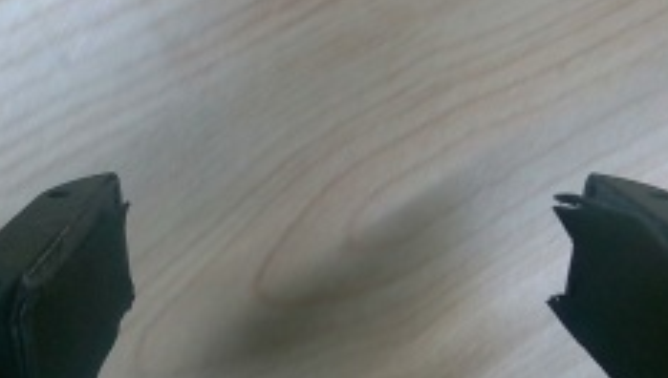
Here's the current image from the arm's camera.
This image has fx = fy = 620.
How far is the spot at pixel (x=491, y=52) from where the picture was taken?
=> Roughly 0.136 m.
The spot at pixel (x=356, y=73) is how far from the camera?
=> About 0.134 m from the camera.
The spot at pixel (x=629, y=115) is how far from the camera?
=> Roughly 0.136 m.
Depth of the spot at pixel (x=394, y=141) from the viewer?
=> I'd estimate 0.133 m.
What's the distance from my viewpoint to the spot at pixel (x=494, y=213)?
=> The camera is 0.133 m from the spot at pixel (x=494, y=213).
